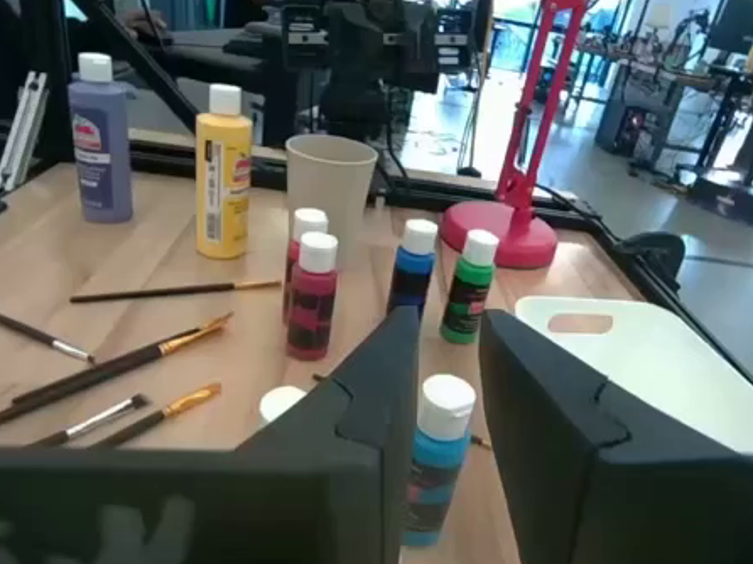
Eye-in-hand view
Operator: which is wider irl, the yellow bottle at (225, 127) or the red paint bottle at (314, 279)?
Robot: yellow bottle
Operator: Does moving the red paint bottle at (314, 279) to where the blue bottle at (446, 404) is mean moving it farther from the camera or closer to the camera?
Robot: closer
Operator: Toward the blue bottle at (446, 404): does the yellow bottle at (225, 127) go closer to the camera or farther from the camera?
Robot: closer
Operator: Up or down: where is the yellow bottle at (225, 127) in the image relative to the blue bottle at (446, 404)?
Robot: up
Operator: quick one: does the blue bottle at (446, 404) move right or left to get to the yellow bottle at (225, 127)?
Robot: left
Operator: To put the red paint bottle at (314, 279) at the blue bottle at (446, 404), which way in the frame must it move? Answer with up or down.
Robot: down
Operator: To bring the red paint bottle at (314, 279) to the blue bottle at (446, 404), should the robot move it toward the left or the right side of the image?
Robot: right
